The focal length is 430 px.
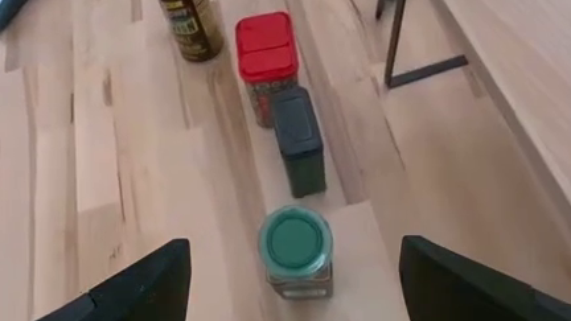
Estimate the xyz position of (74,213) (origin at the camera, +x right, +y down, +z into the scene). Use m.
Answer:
(-0.204, 0.051, 0.402)

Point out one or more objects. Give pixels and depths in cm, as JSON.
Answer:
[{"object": "green-lidded jar", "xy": [296, 251], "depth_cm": 25.5}]

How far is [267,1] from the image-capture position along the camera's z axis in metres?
0.49

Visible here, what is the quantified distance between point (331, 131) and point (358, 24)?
0.13m

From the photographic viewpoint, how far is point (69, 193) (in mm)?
412

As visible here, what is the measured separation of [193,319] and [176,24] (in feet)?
0.89

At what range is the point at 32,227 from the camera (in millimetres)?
400

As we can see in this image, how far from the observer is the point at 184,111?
438mm

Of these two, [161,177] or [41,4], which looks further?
[41,4]

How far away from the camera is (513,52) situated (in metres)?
0.25

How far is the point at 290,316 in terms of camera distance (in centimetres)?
34.1

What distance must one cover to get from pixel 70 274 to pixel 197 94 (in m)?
0.21

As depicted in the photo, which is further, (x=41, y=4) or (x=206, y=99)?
(x=41, y=4)

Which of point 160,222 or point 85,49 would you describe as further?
point 85,49

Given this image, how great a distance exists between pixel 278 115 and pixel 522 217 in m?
0.21

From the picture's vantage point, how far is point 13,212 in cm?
41.0

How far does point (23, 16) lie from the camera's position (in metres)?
0.53

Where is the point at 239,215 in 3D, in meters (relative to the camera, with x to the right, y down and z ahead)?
(-0.041, 0.050, 0.383)
